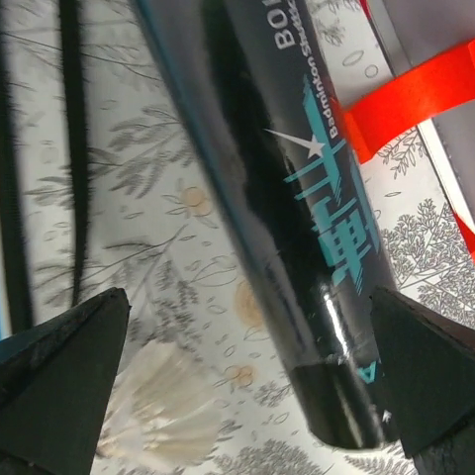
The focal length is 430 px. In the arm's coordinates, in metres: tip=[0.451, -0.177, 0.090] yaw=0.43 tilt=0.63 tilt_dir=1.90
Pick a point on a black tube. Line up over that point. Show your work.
Black tube: at (236, 49)
Where the gripper would land: (244, 266)
Error right in the image ≈ -0.002 m
Error up in the image ≈ 0.084 m
Image right, in the arm's axes = (cos(yaw), sin(yaw)) = (cos(0.43), sin(0.43)) = (0.909, 0.417)
Image up, in the arm's axes = (-sin(yaw), cos(yaw)) = (-0.417, 0.909)
Move = error right × image right + error up × image up = -0.002 × (0.909, 0.417) + 0.084 × (-0.417, 0.909) = (-0.037, 0.076) m
New position = tip + move = (0.451, -0.177) + (-0.037, 0.076) = (0.414, -0.101) m
Length of the move = √((-0.037)² + 0.076²) = 0.085 m
Lined up before moving (within 0.02 m)? 0.085 ≥ 0.02, so no
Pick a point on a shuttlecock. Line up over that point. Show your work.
Shuttlecock: at (163, 420)
Where the gripper would land: (244, 266)
Error right in the image ≈ -0.048 m
Error up in the image ≈ -0.112 m
Image right, in the arm's axes = (cos(yaw), sin(yaw)) = (cos(0.43), sin(0.43)) = (0.909, 0.417)
Image up, in the arm's axes = (-sin(yaw), cos(yaw)) = (-0.417, 0.909)
Move = error right × image right + error up × image up = -0.048 × (0.909, 0.417) + (-0.112) × (-0.417, 0.909) = (0.003, -0.122) m
New position = tip + move = (0.451, -0.177) + (0.003, -0.122) = (0.454, -0.299) m
Length of the move = √(0.003² + (-0.122)²) = 0.122 m
Lined up before moving (within 0.02 m)? 0.122 ≥ 0.02, so no
